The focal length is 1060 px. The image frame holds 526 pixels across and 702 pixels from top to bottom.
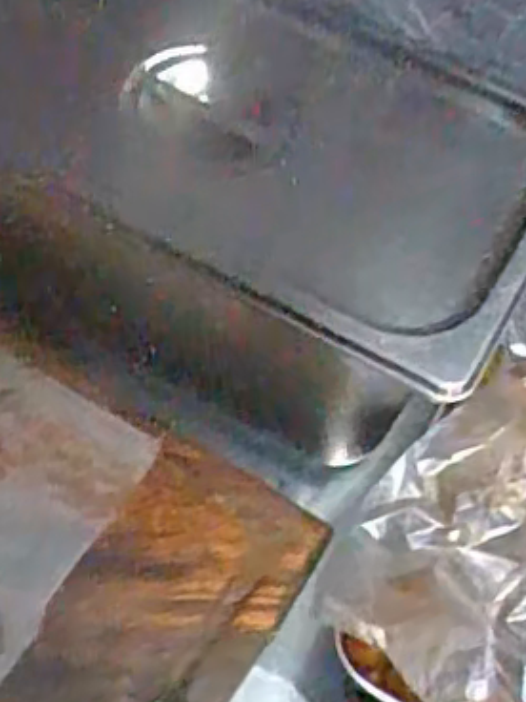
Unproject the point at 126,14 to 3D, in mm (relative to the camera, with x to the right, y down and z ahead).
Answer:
(-72, -175, 570)

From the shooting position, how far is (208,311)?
1.645 ft

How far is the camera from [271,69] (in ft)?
1.703

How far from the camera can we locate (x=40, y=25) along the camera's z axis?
583mm

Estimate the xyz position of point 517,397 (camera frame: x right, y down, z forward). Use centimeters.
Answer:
(12.0, 2.3, 51.0)

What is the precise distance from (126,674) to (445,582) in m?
0.143

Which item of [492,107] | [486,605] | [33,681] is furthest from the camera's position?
[492,107]

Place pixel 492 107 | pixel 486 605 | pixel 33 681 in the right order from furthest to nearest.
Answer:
pixel 492 107
pixel 486 605
pixel 33 681

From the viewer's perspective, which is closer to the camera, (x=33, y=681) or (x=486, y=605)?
(x=33, y=681)

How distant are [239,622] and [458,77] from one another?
27.4cm

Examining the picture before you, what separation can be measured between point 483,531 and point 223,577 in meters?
0.119

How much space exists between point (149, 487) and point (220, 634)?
0.251 ft

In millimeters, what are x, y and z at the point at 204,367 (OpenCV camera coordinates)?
(-28, 8, 502)

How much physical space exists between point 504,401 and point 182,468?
0.508ft

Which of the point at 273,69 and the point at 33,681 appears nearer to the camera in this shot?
the point at 33,681

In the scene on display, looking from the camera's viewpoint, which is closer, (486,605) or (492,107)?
(486,605)

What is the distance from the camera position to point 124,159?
511 millimetres

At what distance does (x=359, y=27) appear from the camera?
52.1 cm

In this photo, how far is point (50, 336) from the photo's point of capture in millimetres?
515

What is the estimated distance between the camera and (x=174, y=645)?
44.7 centimetres

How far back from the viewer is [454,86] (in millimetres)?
519

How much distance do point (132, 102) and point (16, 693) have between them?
26.8cm

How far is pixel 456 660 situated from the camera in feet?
1.482
